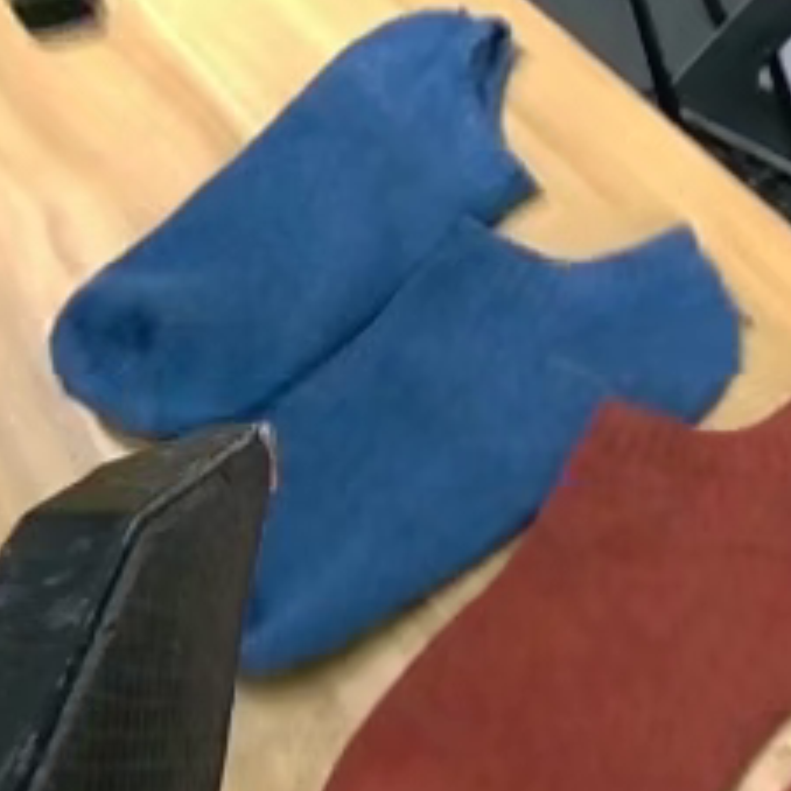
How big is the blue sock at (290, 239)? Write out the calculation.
Real size ~ 17.5 cm
Edge pixels: (84, 405), (513, 62)
Size in pixels = sqrt((513 - 84)**2 + (405 - 62)**2) = 549 px
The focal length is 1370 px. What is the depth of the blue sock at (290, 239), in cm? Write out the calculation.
Depth = focal length * real size / size in pixels = 1370 * 17.5 / 549 = 43.7 cm
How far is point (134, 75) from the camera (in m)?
0.49
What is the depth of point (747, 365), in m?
0.39
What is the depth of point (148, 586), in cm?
7.6
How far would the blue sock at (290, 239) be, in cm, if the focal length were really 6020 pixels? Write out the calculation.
Depth = focal length * real size / size in pixels = 6020 * 17.5 / 549 = 191.9 cm
